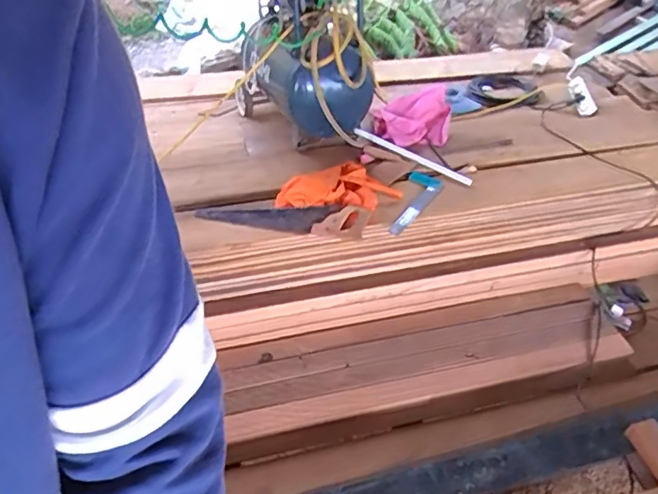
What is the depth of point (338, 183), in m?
1.585
